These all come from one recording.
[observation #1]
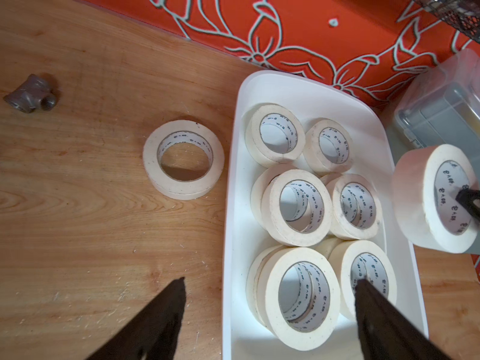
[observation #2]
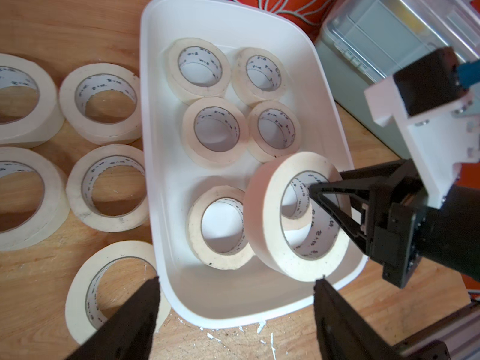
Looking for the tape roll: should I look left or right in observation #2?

Left.

